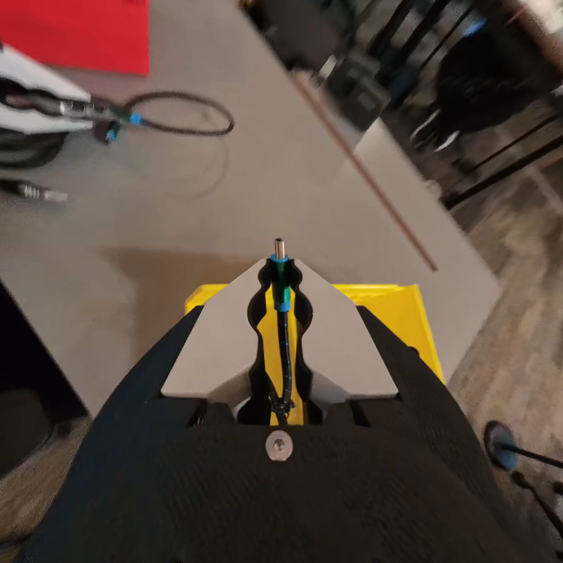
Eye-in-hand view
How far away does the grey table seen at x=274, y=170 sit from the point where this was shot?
Around 42.4cm.

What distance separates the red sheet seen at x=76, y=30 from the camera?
29.9cm.

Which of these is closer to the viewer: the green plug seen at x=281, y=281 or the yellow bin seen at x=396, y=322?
The green plug, I think.

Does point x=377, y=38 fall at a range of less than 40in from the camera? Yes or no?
No

